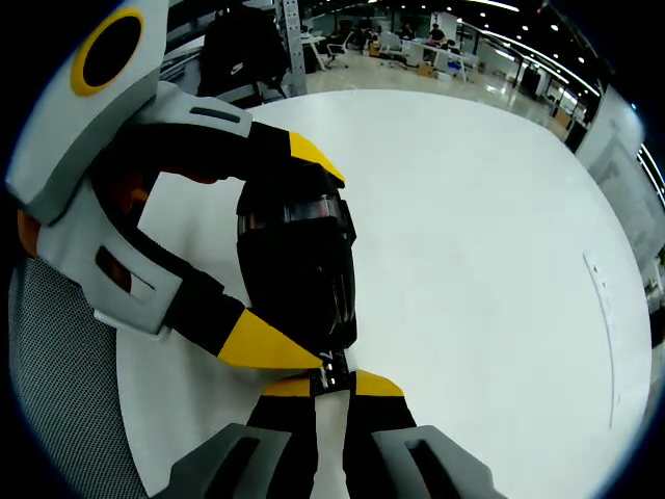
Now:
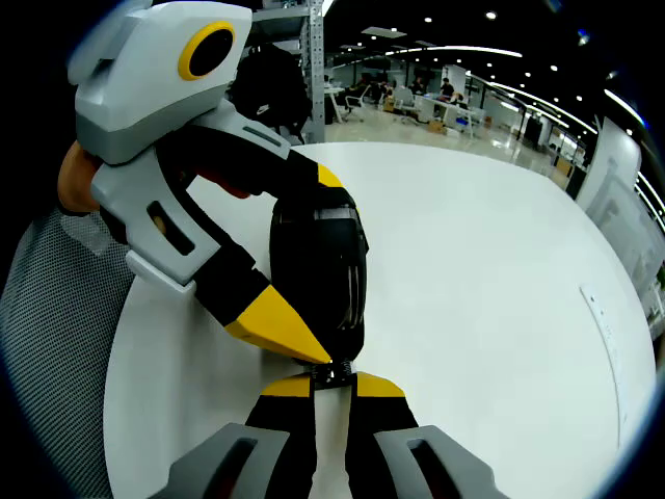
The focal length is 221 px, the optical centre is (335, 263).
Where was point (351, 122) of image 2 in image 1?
[335, 68]
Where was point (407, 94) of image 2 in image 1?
[394, 39]
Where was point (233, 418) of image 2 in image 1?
[236, 416]
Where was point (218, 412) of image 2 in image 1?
[224, 411]
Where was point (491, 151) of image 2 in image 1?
[486, 96]
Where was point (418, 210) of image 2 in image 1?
[411, 168]
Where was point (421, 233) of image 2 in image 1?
[415, 196]
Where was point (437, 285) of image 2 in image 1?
[434, 258]
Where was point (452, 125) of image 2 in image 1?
[443, 69]
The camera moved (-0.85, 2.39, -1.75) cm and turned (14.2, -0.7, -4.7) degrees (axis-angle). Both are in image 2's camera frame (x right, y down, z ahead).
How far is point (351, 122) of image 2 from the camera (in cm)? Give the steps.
Match in image 1: (335, 68)
Lens distortion: too large to triangulate
Estimated depth ≈ 298.6 cm
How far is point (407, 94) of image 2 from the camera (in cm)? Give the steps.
Match in image 1: (394, 39)
Lens distortion: too large to triangulate
Estimated depth ≈ 302.6 cm
